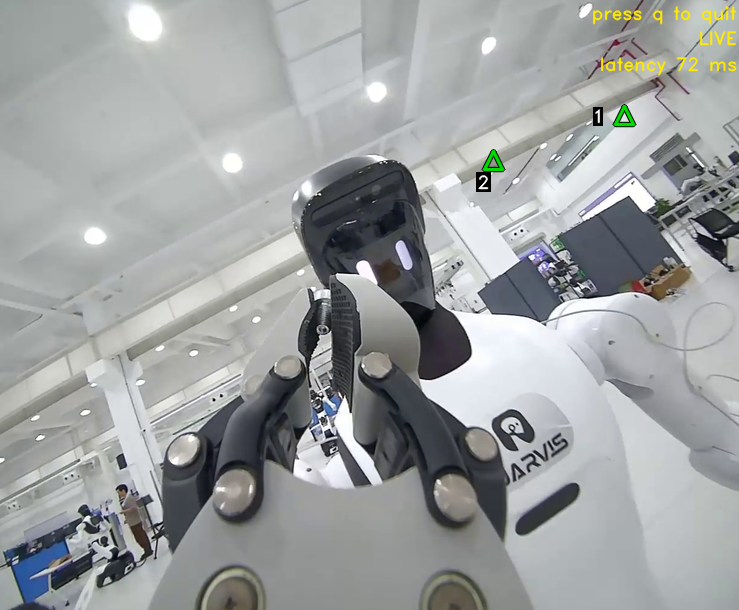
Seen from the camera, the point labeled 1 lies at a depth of 4.8 m.
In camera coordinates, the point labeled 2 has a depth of 4.8 m.
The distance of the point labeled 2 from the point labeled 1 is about 2.5 m.
